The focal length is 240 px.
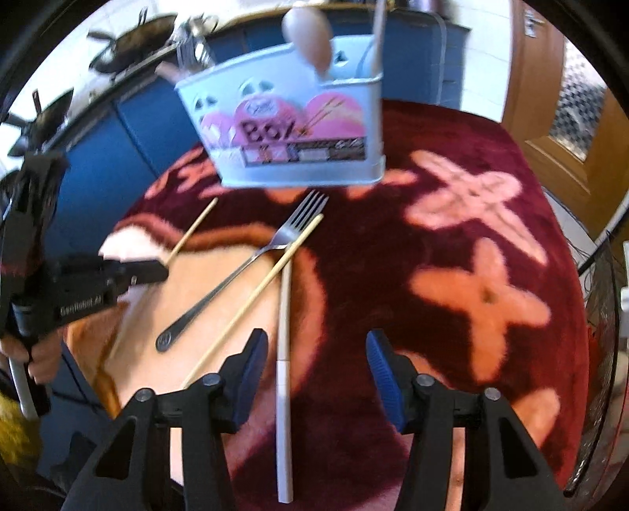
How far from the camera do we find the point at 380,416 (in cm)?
11.2

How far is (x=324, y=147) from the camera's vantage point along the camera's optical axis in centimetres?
19.7

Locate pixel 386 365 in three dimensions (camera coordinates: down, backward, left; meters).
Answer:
(0.036, -0.086, -0.027)

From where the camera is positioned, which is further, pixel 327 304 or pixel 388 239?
pixel 388 239

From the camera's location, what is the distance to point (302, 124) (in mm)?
179

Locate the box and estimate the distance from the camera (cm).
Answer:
(291,133), 18.9 cm

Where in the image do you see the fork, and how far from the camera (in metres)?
(287, 235), 0.191 metres

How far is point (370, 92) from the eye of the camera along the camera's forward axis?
5.78 inches

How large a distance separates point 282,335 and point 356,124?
17.4cm

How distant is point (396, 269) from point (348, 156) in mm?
114

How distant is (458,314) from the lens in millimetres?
134

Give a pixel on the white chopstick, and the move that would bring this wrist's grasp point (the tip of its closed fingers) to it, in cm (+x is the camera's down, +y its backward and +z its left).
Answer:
[283,353], offset (1.3, -1.1, 2.1)

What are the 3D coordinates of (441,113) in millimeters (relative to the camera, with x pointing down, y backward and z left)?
(-273, -306, -216)

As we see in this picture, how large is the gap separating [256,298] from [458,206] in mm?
192

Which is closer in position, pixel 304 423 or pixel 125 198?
pixel 304 423

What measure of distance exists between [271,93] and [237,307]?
173 millimetres

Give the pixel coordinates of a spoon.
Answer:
[310, 35]

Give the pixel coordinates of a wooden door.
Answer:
(550,117)

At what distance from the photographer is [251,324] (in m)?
0.157

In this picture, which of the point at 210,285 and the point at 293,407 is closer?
the point at 293,407

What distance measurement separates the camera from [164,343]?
160 millimetres

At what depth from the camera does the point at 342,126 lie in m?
0.176
